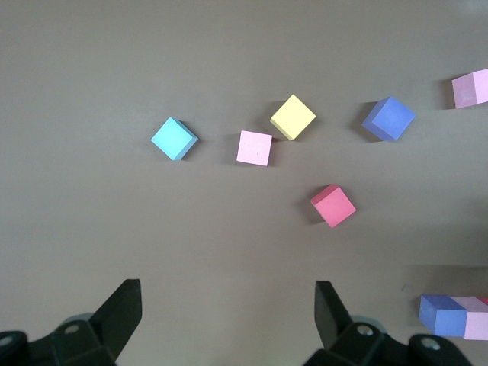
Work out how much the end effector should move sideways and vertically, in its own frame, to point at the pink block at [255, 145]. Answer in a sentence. It's 26 millimeters right and 105 millimeters up in the gripper's frame.
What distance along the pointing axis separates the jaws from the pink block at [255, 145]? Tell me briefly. Roughly 418 millimeters ahead of the tips.
